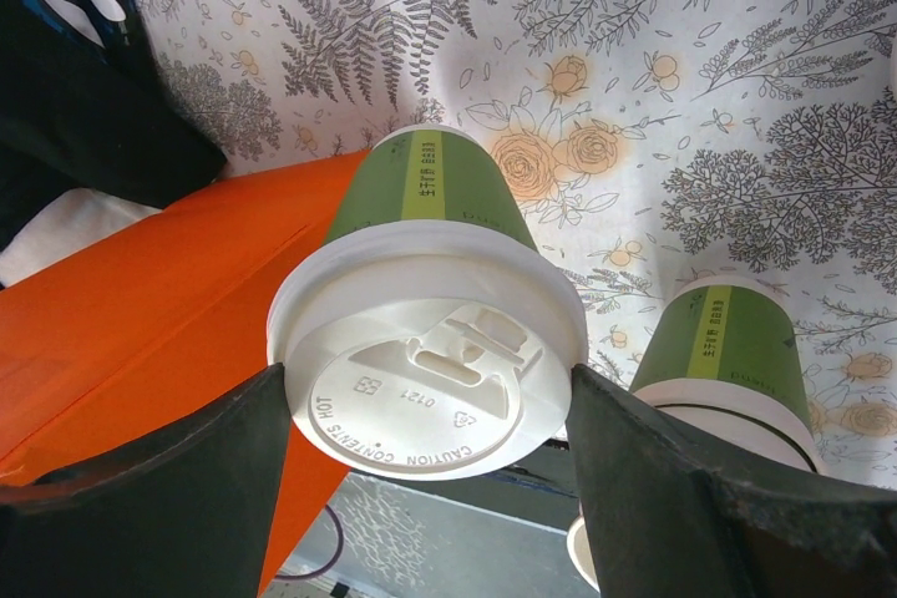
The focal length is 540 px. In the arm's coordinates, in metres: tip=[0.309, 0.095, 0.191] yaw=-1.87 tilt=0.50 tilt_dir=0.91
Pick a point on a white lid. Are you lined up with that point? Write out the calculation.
White lid: pixel (427, 329)
Going straight down, the gripper lands at: (428, 371)
Gap right in the picture ≈ 0.006 m
Gap up in the picture ≈ 0.026 m
Picture right, in the arm's axes = (cos(yaw), sin(yaw)) = (cos(-1.87), sin(-1.87)) = (-0.295, -0.956)
Picture up, in the arm's axes = (-sin(yaw), cos(yaw)) = (0.956, -0.295)
Move = gap right × picture right + gap up × picture up = 0.006 × (-0.295, -0.956) + 0.026 × (0.956, -0.295) = (0.023, -0.013) m
New position = tip + move = (0.309, 0.095) + (0.023, -0.013) = (0.332, 0.082) m
Distance to move = √(0.023² + (-0.013)²) = 0.026 m
Lined up (within 0.02 m)? 0.026 ≥ 0.02, so no
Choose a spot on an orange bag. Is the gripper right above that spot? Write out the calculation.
Orange bag: pixel (116, 341)
Going straight down, the gripper lands at: (428, 371)
Gap right in the picture ≈ -0.122 m
Gap up in the picture ≈ -0.027 m (measured in the arm's xy plane; from this camera angle, the point appears above the landing spot)
Picture right, in the arm's axes = (cos(yaw), sin(yaw)) = (cos(-1.87), sin(-1.87)) = (-0.295, -0.956)
Picture up, in the arm's axes = (-sin(yaw), cos(yaw)) = (0.956, -0.295)
Move = gap right × picture right + gap up × picture up = -0.122 × (-0.295, -0.956) + (-0.027) × (0.956, -0.295) = (0.010, 0.125) m
New position = tip + move = (0.309, 0.095) + (0.010, 0.125) = (0.319, 0.220) m
Distance to move = √(0.010² + 0.125²) = 0.125 m
Lined up (within 0.02 m)? 0.125 ≥ 0.02, so no
